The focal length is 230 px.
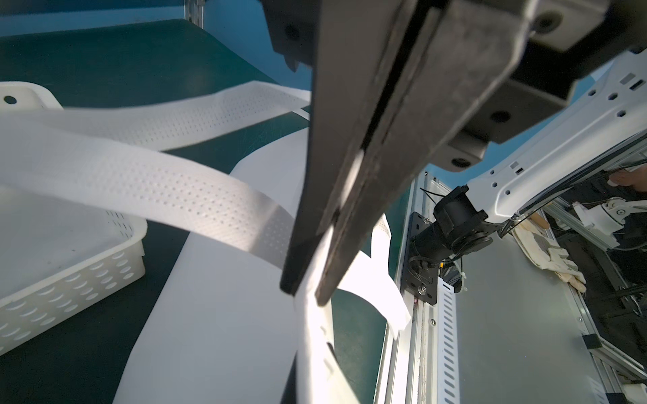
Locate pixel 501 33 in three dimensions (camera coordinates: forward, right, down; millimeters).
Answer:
(43, 35, -33)

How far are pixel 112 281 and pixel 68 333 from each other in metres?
0.053

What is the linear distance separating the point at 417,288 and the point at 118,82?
1.937 ft

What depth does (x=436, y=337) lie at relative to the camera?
363mm

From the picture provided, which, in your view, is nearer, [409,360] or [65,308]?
[65,308]

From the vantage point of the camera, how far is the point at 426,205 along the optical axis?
21.59 inches

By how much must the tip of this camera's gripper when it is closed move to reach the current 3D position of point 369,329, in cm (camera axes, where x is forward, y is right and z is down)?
(23.0, 7.1, 10.3)

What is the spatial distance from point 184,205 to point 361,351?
30.8cm

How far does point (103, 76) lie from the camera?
36.4 cm

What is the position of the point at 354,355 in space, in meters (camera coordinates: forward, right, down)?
(0.297, 0.045, 0.172)

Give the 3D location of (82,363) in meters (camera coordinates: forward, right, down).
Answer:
(0.194, -0.206, 0.119)

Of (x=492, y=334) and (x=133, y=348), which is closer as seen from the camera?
(x=133, y=348)

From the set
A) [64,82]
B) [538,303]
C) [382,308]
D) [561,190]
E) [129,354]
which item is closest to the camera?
[382,308]

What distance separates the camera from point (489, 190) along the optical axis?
0.322m

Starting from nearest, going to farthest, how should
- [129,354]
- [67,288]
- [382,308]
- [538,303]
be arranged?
[382,308]
[67,288]
[129,354]
[538,303]

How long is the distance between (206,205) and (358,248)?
5.0 centimetres

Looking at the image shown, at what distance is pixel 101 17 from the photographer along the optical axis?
43.8 centimetres

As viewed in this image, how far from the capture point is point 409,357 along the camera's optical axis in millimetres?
326

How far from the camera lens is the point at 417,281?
39.6 cm

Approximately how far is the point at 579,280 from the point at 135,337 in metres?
1.022

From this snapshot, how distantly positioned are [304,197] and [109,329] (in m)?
0.267

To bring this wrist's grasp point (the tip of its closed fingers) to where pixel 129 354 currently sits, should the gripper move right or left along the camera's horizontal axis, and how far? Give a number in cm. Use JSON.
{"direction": "left", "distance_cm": 17.7}

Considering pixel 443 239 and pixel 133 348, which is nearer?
pixel 133 348

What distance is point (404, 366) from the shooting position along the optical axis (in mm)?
315

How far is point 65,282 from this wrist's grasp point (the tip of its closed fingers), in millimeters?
201

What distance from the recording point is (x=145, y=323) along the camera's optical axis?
0.741 ft

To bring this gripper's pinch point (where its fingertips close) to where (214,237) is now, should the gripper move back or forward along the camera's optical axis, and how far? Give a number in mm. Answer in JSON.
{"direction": "back", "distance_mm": 24}
